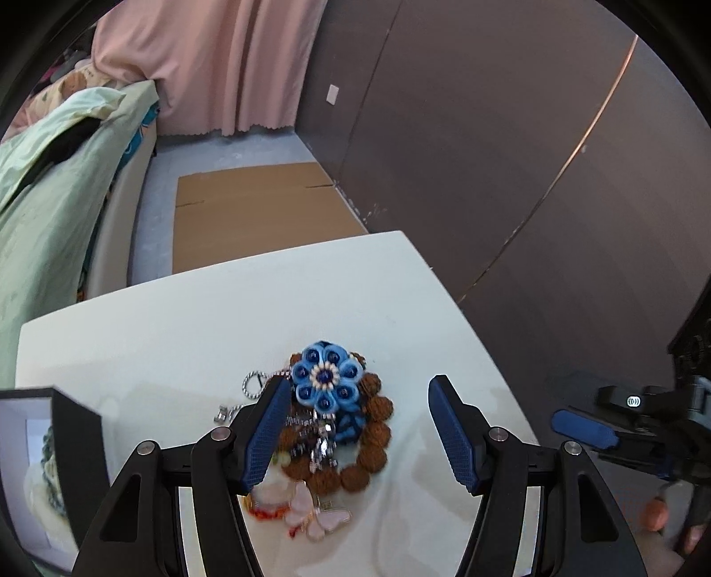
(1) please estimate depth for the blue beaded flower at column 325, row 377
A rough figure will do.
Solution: 140 millimetres
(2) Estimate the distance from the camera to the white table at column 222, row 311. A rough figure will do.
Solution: 191 millimetres
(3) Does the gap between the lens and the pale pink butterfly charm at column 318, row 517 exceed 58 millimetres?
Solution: yes
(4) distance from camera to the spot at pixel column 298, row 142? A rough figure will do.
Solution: 1315 millimetres
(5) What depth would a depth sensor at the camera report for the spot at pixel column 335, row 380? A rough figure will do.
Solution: 140 millimetres
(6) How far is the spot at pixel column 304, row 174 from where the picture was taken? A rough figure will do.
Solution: 1119 millimetres
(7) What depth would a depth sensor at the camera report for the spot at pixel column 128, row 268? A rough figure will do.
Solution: 635 millimetres
